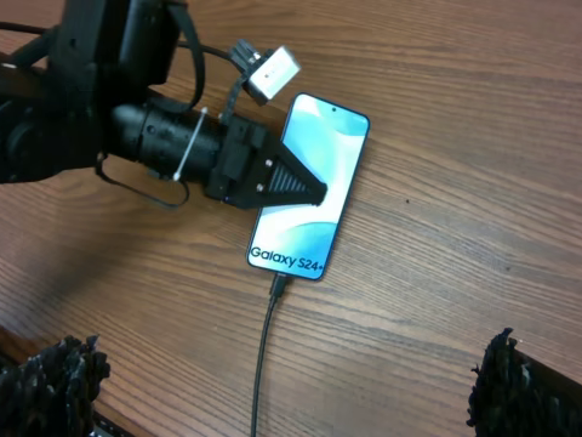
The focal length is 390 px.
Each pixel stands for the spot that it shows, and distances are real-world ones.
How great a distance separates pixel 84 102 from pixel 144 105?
0.045 m

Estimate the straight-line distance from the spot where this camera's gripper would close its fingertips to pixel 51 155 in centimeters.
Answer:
22.1

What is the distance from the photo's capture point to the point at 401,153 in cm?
39.6

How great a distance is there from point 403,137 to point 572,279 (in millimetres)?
197

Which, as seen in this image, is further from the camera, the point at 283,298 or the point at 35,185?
the point at 35,185

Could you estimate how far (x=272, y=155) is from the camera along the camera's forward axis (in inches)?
12.34

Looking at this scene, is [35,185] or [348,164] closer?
[348,164]

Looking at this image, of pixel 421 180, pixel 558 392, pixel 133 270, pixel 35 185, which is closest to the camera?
pixel 558 392

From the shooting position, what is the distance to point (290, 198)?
334 mm

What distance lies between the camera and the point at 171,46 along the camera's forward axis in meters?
0.271

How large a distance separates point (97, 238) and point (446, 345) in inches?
14.87

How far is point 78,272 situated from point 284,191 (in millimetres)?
267

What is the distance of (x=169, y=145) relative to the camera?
0.291m

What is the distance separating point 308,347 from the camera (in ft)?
1.200

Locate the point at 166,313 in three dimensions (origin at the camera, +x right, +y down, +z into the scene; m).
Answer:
(-0.127, 0.097, 0.402)

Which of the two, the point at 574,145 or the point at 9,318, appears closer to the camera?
the point at 574,145

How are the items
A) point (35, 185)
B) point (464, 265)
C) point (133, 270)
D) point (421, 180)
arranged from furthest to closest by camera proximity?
point (35, 185) > point (133, 270) > point (421, 180) > point (464, 265)

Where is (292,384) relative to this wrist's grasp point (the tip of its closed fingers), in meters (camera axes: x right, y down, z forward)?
(0.002, 0.117, 0.265)

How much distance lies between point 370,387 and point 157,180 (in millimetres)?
310

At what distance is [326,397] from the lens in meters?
0.352

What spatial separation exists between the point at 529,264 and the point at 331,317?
0.598ft

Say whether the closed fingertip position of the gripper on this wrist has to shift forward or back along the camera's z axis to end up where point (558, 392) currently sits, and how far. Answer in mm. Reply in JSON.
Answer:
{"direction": "back", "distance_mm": 26}

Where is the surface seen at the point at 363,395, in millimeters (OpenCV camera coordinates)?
(64, 156, 346)

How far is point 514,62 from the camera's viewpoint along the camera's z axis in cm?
39.7

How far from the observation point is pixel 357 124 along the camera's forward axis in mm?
377

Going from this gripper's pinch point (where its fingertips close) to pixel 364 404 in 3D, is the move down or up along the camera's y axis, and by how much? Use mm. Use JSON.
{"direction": "down", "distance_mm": 129}

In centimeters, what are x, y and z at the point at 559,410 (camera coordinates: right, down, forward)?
(4.7, 3.4, 6.8)
